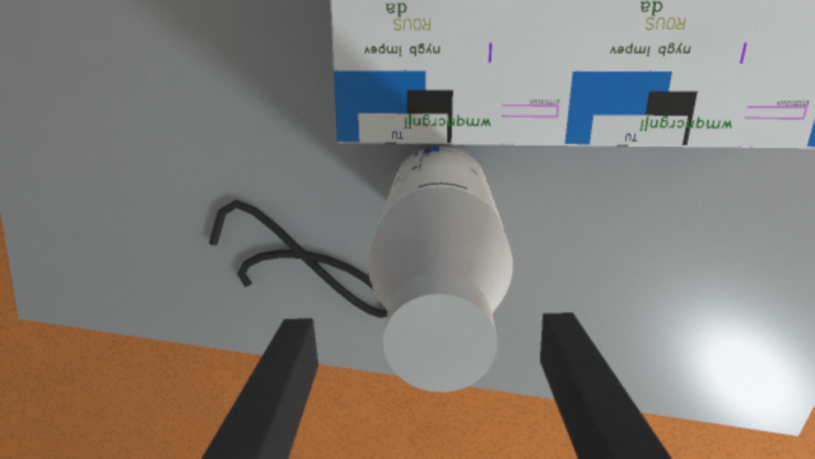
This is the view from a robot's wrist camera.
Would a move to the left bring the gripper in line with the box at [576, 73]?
no
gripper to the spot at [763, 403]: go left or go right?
right
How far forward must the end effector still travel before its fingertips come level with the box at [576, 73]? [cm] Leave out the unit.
13.3
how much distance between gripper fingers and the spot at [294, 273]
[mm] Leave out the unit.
200
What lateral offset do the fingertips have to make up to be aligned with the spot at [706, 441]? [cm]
19.0 to the right
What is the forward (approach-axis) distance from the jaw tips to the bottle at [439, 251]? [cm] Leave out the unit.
3.6
